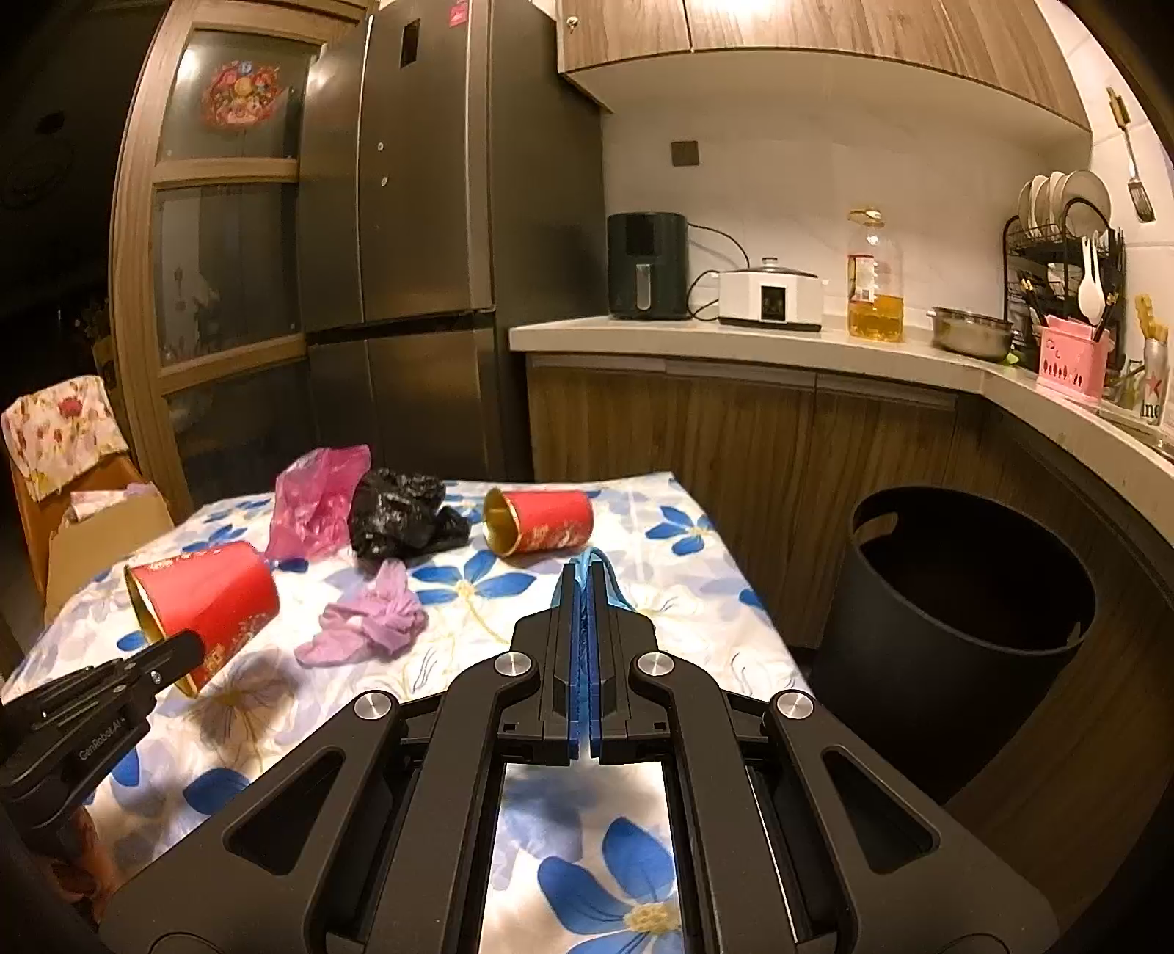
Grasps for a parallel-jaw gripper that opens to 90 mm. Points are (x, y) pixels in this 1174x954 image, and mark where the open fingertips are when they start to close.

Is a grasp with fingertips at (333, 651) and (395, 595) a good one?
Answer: Yes

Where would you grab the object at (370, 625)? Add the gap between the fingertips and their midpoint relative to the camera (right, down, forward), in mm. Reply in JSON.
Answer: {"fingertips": [[366, 662], [438, 610]], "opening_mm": 69, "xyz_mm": [-120, 114, 271]}

